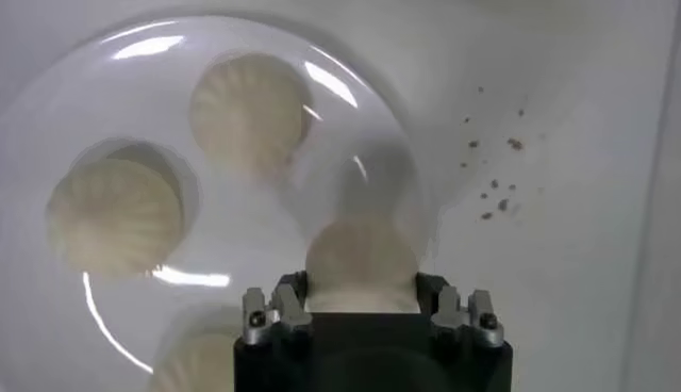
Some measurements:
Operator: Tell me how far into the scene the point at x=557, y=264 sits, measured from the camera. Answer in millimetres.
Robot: 354
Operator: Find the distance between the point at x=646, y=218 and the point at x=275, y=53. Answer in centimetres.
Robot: 41.2
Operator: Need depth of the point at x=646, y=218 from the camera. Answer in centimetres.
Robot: 36.8
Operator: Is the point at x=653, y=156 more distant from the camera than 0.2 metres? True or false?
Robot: True.
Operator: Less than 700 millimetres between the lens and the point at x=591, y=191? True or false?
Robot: True.
